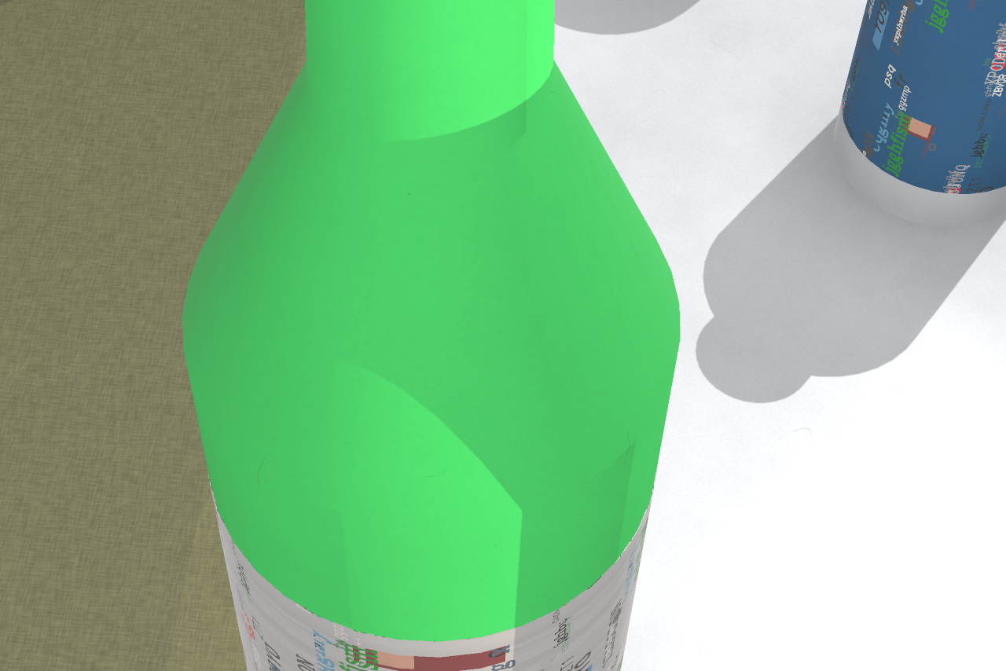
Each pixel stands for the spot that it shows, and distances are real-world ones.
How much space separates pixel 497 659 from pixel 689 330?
22.9cm

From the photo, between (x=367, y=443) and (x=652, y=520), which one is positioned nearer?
(x=367, y=443)

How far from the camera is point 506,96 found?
0.218 m

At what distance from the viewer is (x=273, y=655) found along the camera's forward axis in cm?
31.0

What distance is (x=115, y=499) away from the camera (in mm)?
1501

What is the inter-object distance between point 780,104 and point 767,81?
11mm

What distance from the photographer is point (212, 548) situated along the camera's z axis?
4.843 ft

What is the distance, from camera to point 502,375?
240mm

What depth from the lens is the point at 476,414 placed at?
0.795 feet

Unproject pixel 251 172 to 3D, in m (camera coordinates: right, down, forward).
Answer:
(-0.035, -0.023, 0.250)

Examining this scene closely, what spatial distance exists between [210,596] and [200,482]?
110 millimetres

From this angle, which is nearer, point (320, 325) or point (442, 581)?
point (320, 325)

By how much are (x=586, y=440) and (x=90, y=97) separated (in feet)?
5.241

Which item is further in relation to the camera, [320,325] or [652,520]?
[652,520]

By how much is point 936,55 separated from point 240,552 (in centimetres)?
27.1

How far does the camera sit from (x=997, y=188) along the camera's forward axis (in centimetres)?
51.9

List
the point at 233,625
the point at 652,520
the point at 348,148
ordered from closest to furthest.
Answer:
the point at 348,148, the point at 652,520, the point at 233,625

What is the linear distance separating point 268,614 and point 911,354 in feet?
0.852

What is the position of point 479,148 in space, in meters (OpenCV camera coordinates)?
(-0.003, -0.023, 0.222)

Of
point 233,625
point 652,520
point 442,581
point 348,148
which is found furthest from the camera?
point 233,625

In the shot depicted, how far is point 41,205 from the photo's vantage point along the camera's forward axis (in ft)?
5.540

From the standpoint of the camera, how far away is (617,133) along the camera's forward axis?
0.548m

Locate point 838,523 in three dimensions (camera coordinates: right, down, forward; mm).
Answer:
(88, 49, 468)
